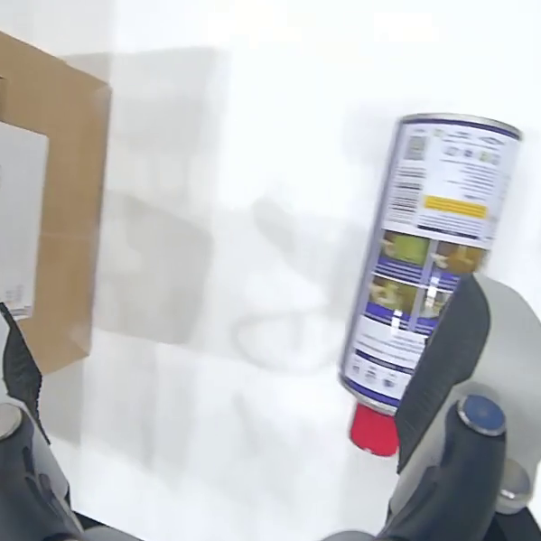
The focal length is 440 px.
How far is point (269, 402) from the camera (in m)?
0.342
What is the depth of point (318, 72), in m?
0.297
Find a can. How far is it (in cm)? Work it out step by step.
Pixel: (449, 167)
Edge pixels: (388, 414), (463, 116)
Size in the image = √((463 - 388)² + (414 - 116)²) = 307 px
Real size ≈ 16.5 cm
Distance from the camera = focal length × real size / size in the image = 440 × 16.5 / 307 = 23.6 cm
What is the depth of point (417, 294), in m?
0.233
